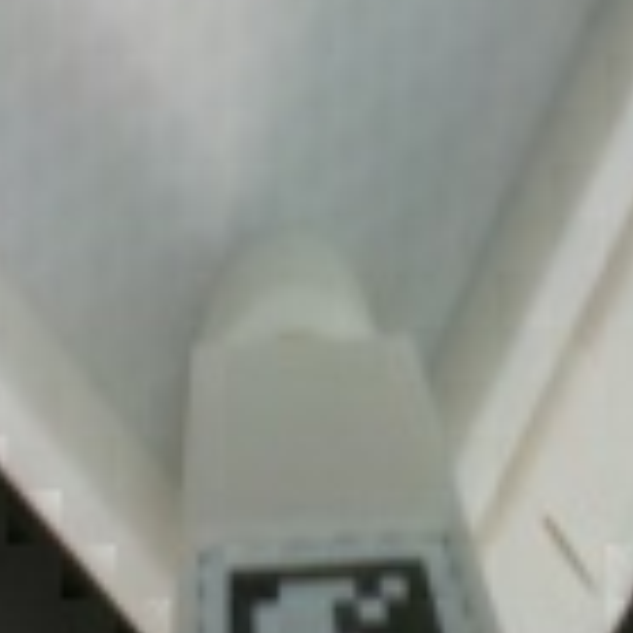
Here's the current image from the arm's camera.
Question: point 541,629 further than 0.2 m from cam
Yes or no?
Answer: no

